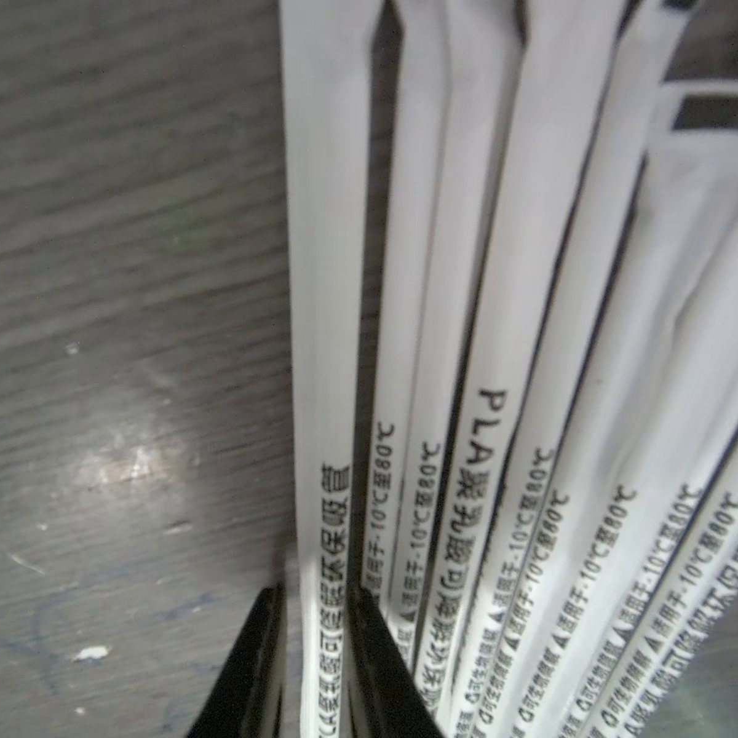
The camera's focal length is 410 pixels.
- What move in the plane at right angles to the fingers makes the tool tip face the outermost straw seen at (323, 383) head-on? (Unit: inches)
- Left: 0.1 inches and up: 2.0 inches
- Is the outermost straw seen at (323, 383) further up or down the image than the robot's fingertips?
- Up
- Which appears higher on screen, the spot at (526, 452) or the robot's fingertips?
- The spot at (526, 452)
